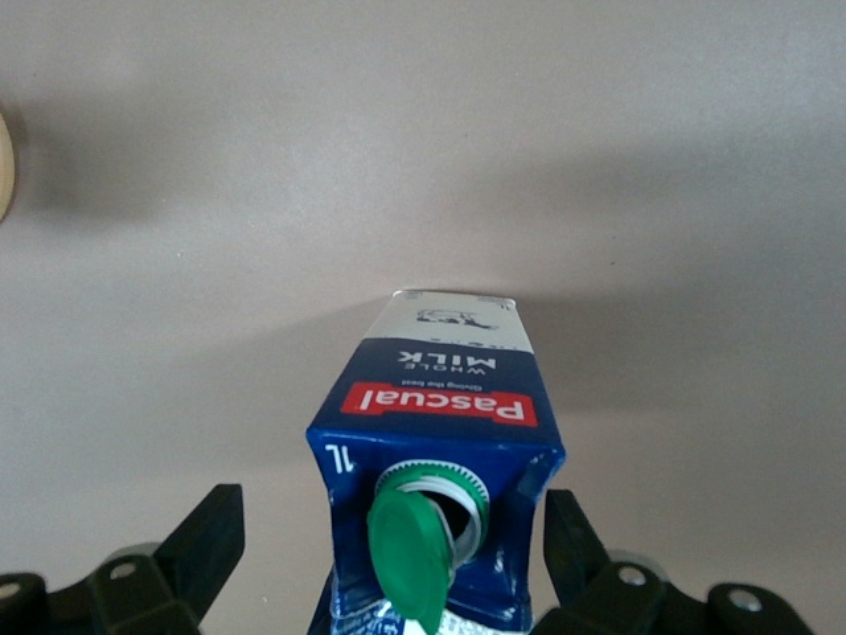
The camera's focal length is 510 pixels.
Prompt: Tell me how far the end effector's fingertips are from the green cap. No need to be exact. Tell me briefly.
Response: About 43 millimetres.

